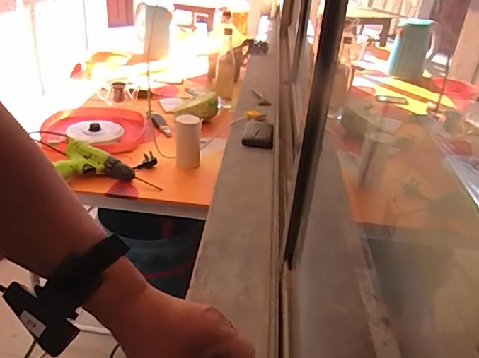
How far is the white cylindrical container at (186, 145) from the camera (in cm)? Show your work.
Opposite edges: (188, 114), (188, 169)
True span ≈ 14.1 cm
Span in pixels = 169 - 114 = 55 px
Focal length ≈ 440 px
Depth = focal length · true span / span in pixels = 440 · 14.1 / 55 = 112.8 cm
